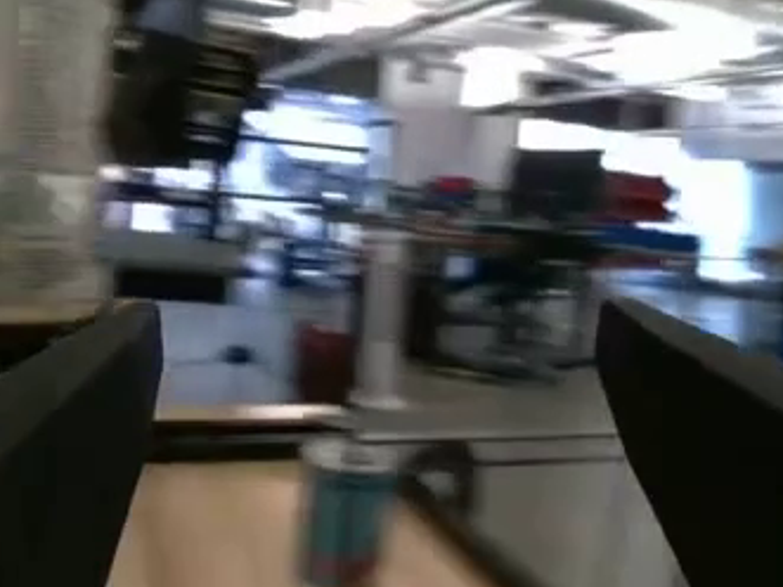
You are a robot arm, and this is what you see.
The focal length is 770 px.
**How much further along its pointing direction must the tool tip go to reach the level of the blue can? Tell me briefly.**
That'd be 25.8 cm.

